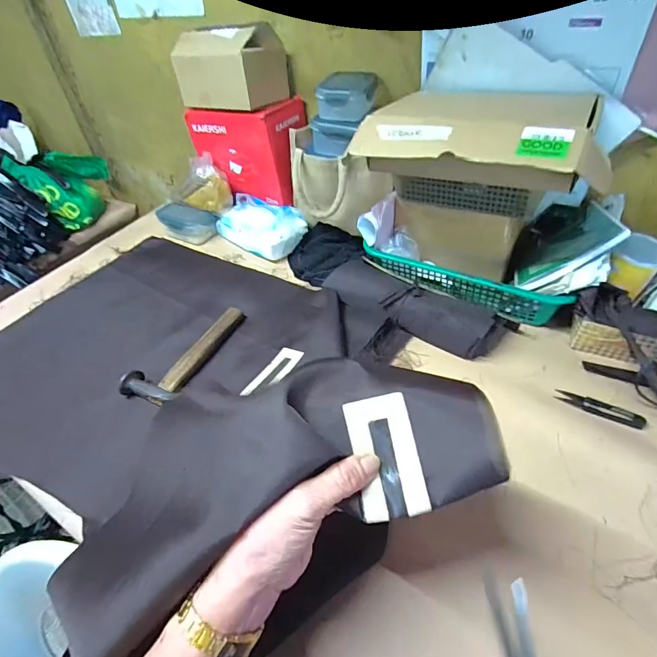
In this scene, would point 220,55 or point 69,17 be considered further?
point 69,17

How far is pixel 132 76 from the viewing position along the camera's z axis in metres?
1.108

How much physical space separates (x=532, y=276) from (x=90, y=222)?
108.9 centimetres

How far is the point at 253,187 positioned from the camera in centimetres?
92.0

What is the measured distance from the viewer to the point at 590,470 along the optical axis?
1.483 ft

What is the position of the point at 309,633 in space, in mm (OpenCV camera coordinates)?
(-17, 278, 358)

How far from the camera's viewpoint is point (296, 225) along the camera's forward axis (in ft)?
2.646

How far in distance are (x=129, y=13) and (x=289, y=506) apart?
1.257 m

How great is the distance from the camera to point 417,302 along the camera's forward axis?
603 mm

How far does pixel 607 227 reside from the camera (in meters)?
0.568

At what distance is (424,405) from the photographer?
26.6 cm

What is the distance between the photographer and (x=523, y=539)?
405 mm

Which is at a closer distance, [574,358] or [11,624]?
[574,358]

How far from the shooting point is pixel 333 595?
1.232 ft

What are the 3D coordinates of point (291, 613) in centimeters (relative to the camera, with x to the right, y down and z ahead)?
(-3.4, 26.4, 36.3)

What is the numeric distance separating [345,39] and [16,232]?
856 millimetres

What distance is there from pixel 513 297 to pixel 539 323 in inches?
2.40

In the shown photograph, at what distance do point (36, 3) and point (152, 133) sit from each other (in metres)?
0.420

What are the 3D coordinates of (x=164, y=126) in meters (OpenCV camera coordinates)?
(-0.496, -0.612, 1.186)

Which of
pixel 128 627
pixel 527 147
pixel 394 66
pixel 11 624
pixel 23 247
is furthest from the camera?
pixel 11 624

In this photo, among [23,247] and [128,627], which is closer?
[128,627]

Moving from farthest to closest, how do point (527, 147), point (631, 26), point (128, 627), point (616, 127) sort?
1. point (616, 127)
2. point (631, 26)
3. point (527, 147)
4. point (128, 627)

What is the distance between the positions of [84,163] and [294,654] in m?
1.250
